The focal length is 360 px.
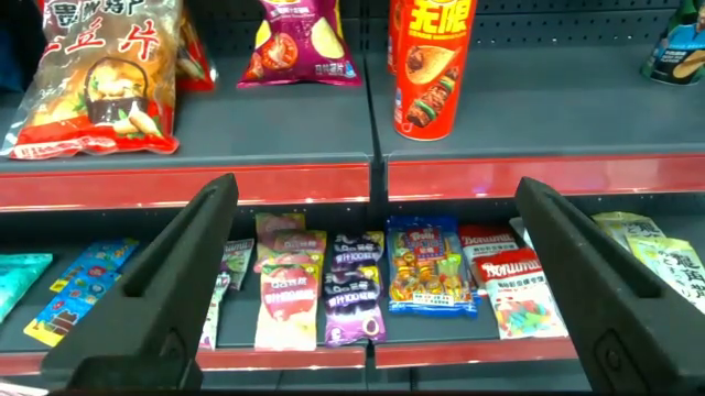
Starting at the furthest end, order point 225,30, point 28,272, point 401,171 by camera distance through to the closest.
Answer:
1. point 28,272
2. point 225,30
3. point 401,171

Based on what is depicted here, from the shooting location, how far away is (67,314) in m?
0.708

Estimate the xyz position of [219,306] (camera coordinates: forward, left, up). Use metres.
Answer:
(0.689, 0.253, -0.191)

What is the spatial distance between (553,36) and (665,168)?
0.317 m

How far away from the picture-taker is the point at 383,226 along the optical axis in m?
0.808

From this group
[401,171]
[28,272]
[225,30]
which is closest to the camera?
[401,171]

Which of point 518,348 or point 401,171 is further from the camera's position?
point 518,348

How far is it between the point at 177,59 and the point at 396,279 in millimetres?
513

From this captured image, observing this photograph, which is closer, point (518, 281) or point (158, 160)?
point (158, 160)

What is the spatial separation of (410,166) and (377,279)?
16.05 inches

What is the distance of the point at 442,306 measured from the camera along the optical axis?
661 millimetres

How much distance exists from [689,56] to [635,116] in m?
0.141

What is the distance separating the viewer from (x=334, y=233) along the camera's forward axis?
81.3 centimetres

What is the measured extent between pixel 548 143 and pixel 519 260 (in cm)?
41.0

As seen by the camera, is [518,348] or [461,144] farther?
[518,348]

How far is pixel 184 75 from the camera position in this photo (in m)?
0.481

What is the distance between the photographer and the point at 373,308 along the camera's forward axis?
0.672m

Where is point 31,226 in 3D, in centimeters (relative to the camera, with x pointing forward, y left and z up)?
(81.5, 73.0, -4.3)

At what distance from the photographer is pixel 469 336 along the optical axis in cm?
65.2

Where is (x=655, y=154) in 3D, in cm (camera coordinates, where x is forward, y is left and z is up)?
(35.8, -30.5, 5.3)

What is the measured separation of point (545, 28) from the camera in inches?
22.19

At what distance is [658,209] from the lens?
0.859 metres

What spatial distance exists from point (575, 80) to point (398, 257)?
42.4 cm
